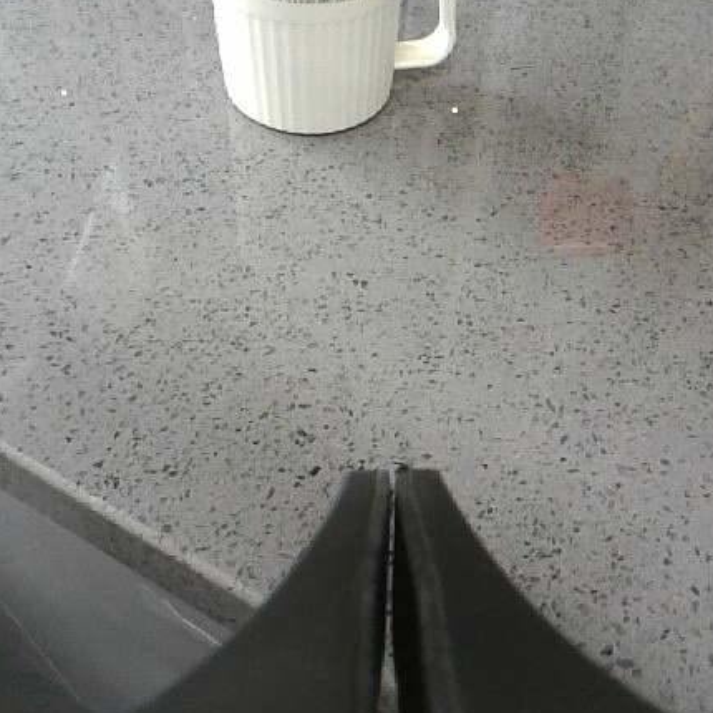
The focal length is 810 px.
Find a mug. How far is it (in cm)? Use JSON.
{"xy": [312, 52], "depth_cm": 30.1}
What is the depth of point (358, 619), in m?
0.076
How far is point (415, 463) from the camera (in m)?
0.242
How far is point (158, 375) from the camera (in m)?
0.256
